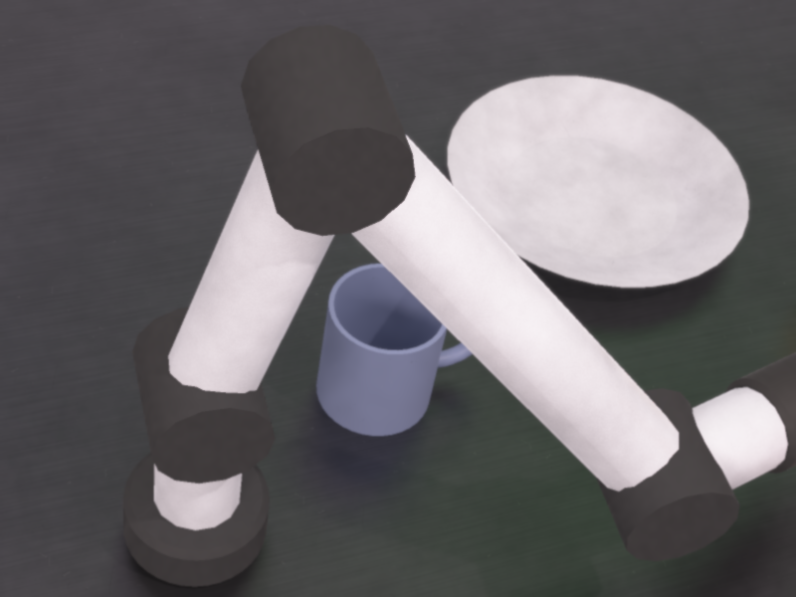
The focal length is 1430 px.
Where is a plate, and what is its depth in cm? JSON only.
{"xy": [599, 181], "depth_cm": 107.2}
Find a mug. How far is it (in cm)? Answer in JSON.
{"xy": [372, 374], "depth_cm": 84.6}
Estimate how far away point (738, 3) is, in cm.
126.2
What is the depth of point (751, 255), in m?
1.046
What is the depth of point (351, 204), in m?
0.610
